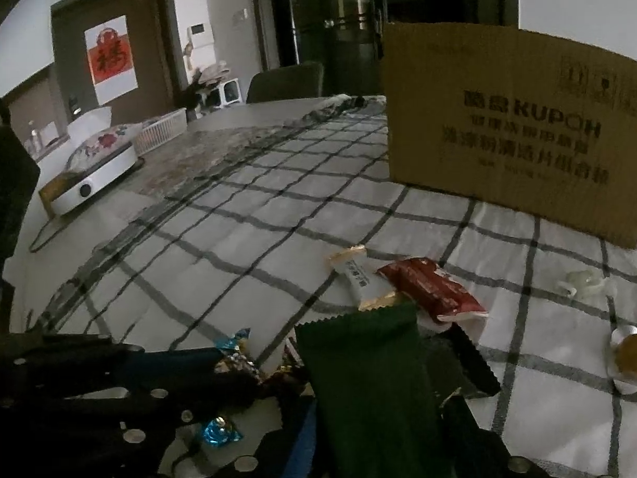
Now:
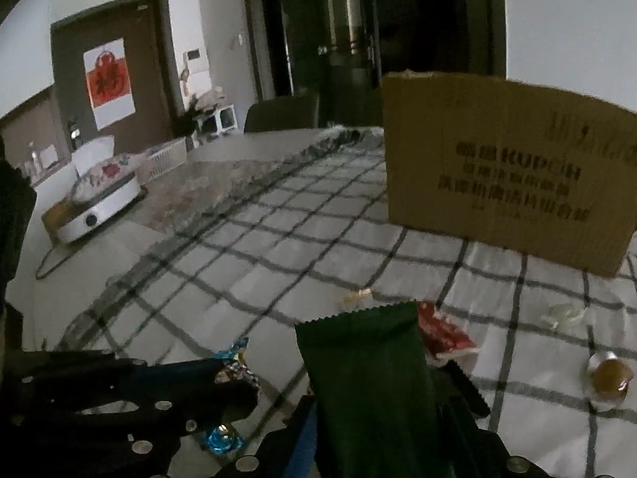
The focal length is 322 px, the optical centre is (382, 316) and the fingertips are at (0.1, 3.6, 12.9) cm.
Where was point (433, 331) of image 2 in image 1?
[434, 290]
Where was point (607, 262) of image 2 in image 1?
[627, 229]
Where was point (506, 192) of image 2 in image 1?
[518, 148]
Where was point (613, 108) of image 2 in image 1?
[634, 63]
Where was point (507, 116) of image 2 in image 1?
[519, 65]
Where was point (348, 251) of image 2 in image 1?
[343, 208]
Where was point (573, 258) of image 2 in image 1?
[591, 222]
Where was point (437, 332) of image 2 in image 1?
[439, 291]
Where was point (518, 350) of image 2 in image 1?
[532, 318]
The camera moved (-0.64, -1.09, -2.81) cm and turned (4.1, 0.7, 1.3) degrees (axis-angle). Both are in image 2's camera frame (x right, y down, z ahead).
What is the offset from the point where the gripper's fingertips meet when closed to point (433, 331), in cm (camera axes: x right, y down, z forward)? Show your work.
In image 1: (434, 290)
Lens distortion: small
With the camera's turn undone = (434, 290) rotated by (-4.1, -0.7, -1.3) degrees = (429, 312)
Disparity in y = 312 - 331 = -19 px
Pixels from centre = 312 - 316 = -4 px
Depth = (focal length × move down - pixels from centre × move ahead) / disparity = (322 × (-1.09) - (-4) × (-2.81)) / (-19) = (-350.98 - 11.24) / (-19) = -362.22 / (-19) = 19.1 cm
Right of the camera = (x - centre x) × depth / focal length = (433 - 382) × 19.1 / 322 = 3.0 cm
Down from the camera = (y - centre y) × depth / focal length = (331 - 316) × 19.1 / 322 = 0.9 cm
Offset = (right, down, depth) - fingertips = (3.0, 0.9, 19.1) - (0.1, 3.6, 12.9) = (2.9, -2.7, 6.2) cm
Between the fingers? no
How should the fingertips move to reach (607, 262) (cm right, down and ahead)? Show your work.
In image 1: (627, 229)
Lens distortion: too large to triangulate
Estimated depth ≈ 22.8 cm
Right of the camera ≈ 19.7 cm
Down from the camera ≈ -4.7 cm
Offset = (right, down, depth) - fingertips = (19.7, -4.7, 22.8) - (0.1, 3.6, 12.9) = (19.6, -8.3, 9.9) cm
Between the fingers? no
